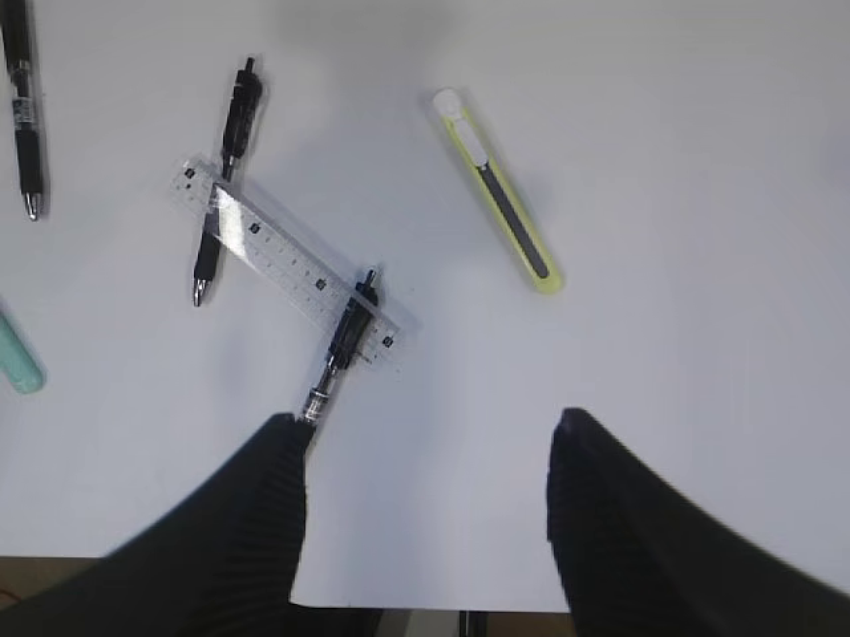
remaining TCP advance to the ruler near column 286, row 256 (millimetres) ... 246
the ruler near column 286, row 256 side relative to gripper (left/right) ... left
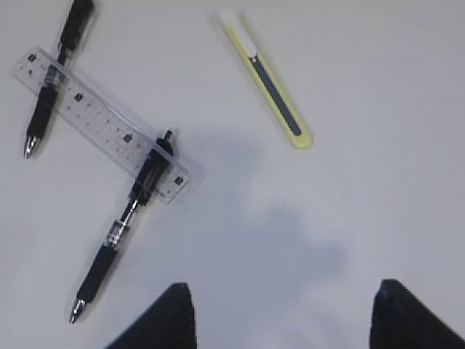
remaining TCP advance to the yellow knife near column 265, row 80 (millimetres) ... 270
the ruler near column 106, row 124 side relative to gripper (left/right) ... left
